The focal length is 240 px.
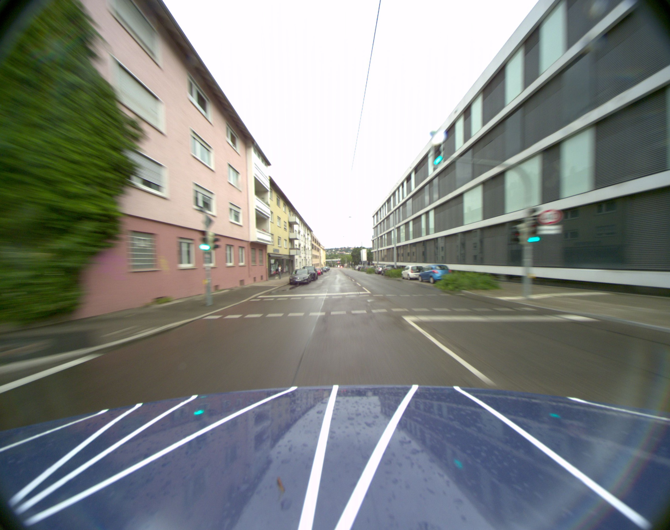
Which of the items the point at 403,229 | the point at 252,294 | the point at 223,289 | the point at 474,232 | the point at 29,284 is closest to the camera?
the point at 29,284

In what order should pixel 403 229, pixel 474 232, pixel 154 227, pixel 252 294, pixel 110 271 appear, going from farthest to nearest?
pixel 403 229 > pixel 474 232 > pixel 252 294 > pixel 154 227 > pixel 110 271

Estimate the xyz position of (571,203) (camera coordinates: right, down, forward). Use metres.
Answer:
(11.58, -3.17, 11.56)

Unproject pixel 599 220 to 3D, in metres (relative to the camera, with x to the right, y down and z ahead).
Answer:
(11.89, -2.13, 10.61)

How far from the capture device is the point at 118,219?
23.3 ft

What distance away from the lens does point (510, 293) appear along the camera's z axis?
12.2 meters

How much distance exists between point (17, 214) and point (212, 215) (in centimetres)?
865

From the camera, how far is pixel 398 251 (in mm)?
45816

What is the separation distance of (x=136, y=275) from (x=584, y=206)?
63.7 ft

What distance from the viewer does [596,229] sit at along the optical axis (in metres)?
10.8

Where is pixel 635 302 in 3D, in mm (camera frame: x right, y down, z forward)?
(11121, 1279, 8745)

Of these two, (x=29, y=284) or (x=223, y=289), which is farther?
(x=223, y=289)

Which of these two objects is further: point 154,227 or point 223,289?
point 223,289

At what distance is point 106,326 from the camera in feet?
21.8

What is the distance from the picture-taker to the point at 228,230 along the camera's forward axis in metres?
16.2

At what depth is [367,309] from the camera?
29.8ft

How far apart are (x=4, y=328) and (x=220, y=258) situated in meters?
10.2

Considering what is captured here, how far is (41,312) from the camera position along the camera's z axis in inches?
219

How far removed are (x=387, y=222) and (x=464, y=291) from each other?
143 ft

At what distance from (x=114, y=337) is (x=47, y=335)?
1639 millimetres

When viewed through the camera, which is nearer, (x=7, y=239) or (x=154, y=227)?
(x=7, y=239)

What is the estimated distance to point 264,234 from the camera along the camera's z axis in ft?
74.0

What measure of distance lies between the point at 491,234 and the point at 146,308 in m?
21.8
